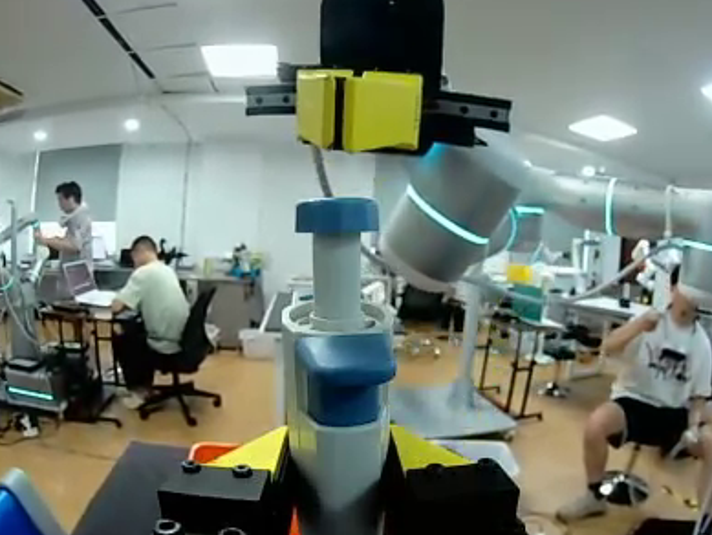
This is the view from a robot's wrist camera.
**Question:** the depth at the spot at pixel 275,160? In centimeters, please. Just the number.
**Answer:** 517.7

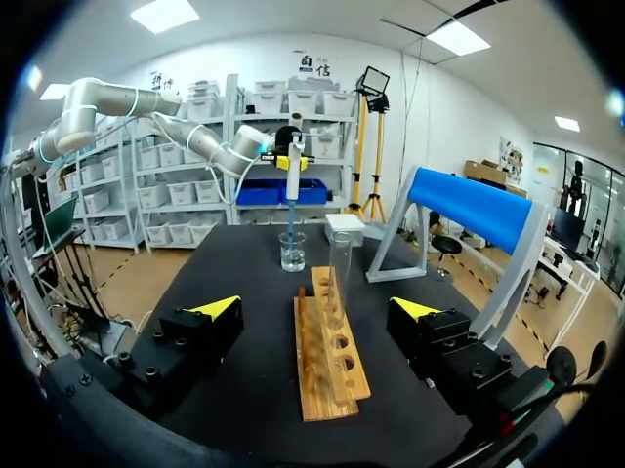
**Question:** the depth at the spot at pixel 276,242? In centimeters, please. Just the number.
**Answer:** 64.2

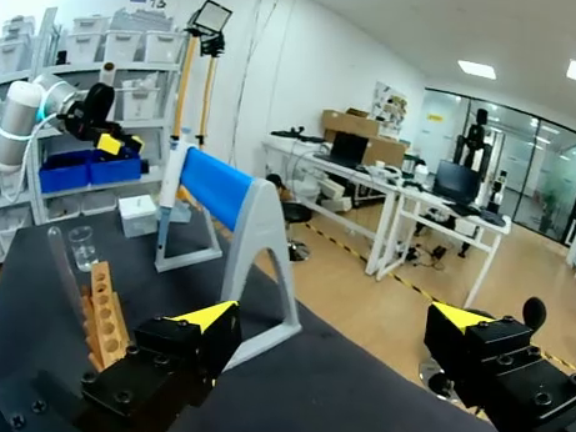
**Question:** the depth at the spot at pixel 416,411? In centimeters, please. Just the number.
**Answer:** 26.6

